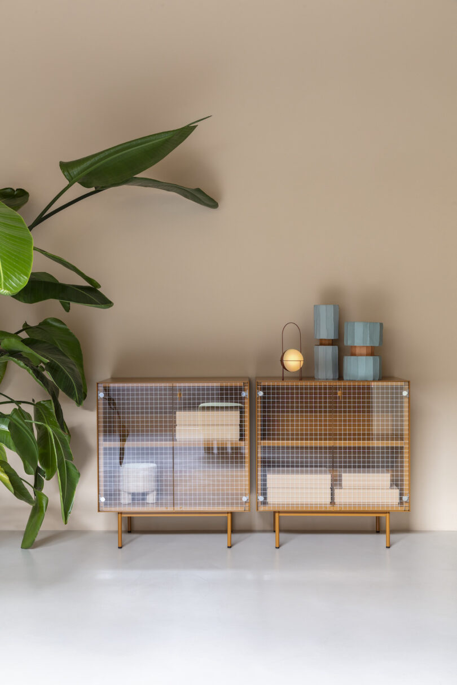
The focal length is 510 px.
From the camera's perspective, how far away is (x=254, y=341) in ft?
10.0

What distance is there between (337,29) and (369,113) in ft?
1.71

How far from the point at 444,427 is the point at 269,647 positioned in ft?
5.76

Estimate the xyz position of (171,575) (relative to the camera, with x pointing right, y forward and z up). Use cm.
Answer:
(-27, 240, -110)

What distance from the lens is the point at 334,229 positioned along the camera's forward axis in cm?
303

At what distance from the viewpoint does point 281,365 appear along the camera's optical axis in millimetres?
2963

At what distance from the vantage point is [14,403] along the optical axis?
2.79 meters

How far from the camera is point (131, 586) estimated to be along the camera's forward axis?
229cm

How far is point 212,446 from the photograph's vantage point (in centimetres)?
270

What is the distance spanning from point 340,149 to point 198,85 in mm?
921

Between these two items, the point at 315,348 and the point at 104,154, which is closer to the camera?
the point at 104,154

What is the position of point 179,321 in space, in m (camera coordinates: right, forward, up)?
(-0.29, 3.06, 0.13)

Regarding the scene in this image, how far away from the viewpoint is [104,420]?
2.70m

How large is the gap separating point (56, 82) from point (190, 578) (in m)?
2.86

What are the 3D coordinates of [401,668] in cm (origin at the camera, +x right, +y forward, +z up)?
(58, 171, -109)

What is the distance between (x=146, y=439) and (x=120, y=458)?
170 millimetres

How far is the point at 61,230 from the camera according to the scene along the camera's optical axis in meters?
3.07

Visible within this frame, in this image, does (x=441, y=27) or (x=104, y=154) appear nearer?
(x=104, y=154)

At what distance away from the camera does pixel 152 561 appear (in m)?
2.57

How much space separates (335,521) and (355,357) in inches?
40.1
